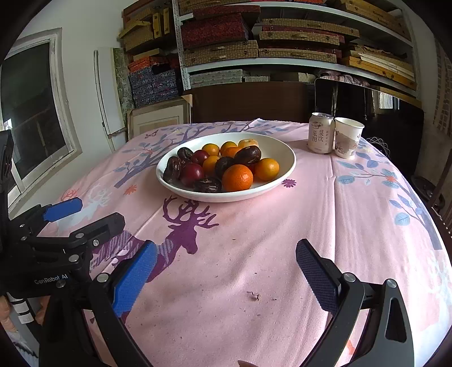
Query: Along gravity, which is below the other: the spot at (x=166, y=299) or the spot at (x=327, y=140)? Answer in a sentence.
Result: It's the spot at (x=166, y=299).
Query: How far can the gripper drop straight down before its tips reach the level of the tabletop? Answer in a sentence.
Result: The drop is 6.0 centimetres.
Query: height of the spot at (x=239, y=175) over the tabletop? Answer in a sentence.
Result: It's 4.1 centimetres up.
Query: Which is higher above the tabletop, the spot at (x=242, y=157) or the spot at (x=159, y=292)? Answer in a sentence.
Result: It's the spot at (x=242, y=157).
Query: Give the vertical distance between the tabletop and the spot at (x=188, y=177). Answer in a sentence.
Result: Its height is 3.1 centimetres.
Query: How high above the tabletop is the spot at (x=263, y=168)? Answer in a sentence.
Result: It's 3.2 centimetres up.
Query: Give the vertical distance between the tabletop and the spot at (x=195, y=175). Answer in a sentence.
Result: It's 3.2 centimetres up.
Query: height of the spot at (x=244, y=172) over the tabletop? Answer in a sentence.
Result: Its height is 4.3 centimetres.
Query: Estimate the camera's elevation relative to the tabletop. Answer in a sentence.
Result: The camera is at 16.7 centimetres.
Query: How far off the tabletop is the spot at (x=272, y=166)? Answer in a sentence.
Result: Its height is 3.3 centimetres.
